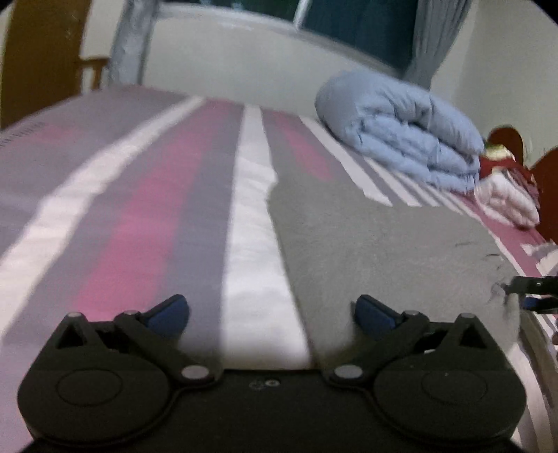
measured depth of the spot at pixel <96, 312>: 13.3 cm
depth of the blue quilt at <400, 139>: 64.3 cm
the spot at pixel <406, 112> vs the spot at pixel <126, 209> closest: the spot at pixel <126, 209>
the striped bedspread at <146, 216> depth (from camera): 22.2 cm
